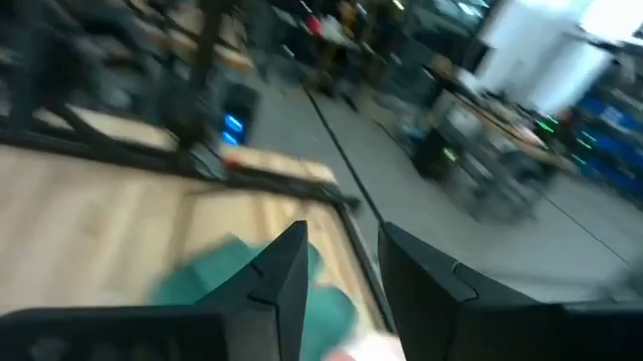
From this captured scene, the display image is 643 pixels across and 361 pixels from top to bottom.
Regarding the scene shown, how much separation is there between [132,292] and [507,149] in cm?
363.8

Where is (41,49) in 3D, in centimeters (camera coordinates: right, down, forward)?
(-18.3, -8.5, 21.3)

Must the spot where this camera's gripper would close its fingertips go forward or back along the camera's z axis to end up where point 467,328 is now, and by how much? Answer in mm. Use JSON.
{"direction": "back", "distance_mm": 56}

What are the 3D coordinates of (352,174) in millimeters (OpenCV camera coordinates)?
(291, -37, 2926)

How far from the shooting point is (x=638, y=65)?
3332 millimetres

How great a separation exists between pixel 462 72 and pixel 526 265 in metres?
2.246

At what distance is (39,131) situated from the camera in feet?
1.937

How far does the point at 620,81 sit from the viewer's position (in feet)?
11.205

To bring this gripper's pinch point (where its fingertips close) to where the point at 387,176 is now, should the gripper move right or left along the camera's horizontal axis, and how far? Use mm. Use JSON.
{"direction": "right", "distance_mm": 642}

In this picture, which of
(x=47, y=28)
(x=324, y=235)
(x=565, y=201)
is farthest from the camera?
(x=565, y=201)

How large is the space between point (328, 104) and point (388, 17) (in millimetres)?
1454

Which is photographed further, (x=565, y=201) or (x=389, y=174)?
(x=565, y=201)

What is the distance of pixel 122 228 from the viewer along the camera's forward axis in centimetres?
51.4

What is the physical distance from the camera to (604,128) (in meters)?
3.612

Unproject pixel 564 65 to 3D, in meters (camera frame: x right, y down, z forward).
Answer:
(2.671, -1.239, 3.528)

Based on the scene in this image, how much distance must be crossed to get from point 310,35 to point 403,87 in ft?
5.111

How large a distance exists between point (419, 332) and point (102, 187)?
0.637 meters

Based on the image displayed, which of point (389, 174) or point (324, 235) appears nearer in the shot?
point (324, 235)

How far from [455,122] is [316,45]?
1.940 m

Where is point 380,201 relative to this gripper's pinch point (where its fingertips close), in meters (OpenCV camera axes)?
(0.496, 0.165, 2.625)

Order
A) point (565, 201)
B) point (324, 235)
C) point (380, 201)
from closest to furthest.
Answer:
point (324, 235), point (380, 201), point (565, 201)

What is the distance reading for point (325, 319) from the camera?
43.5 cm

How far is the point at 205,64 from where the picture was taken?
0.562 meters

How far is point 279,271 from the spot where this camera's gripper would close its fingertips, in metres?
0.042

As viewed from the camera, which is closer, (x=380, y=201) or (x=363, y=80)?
(x=380, y=201)

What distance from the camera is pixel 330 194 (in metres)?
0.813

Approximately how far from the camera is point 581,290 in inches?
107.89
